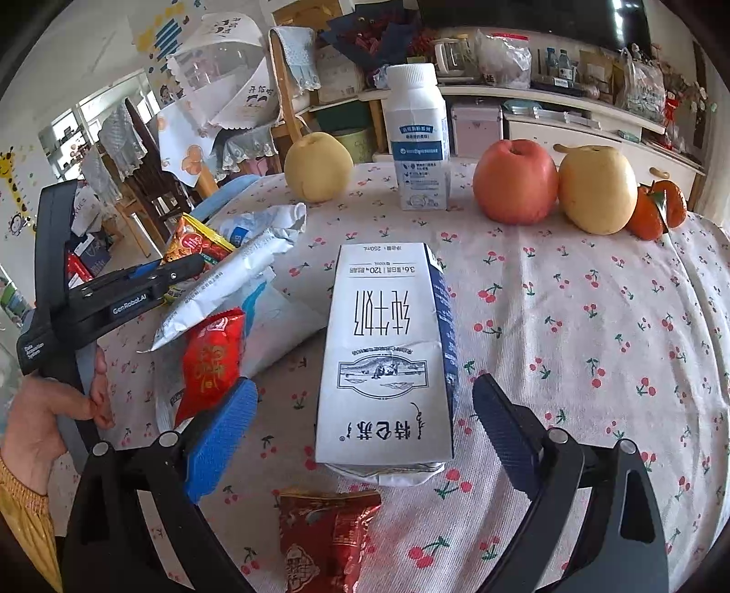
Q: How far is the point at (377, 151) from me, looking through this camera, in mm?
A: 1286 mm
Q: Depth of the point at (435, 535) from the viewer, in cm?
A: 8.9 cm
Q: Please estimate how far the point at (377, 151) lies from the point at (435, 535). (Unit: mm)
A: 1481 mm
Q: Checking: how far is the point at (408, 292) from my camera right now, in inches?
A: 5.7 in
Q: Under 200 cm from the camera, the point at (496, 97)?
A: Yes
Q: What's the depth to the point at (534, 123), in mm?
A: 823 mm
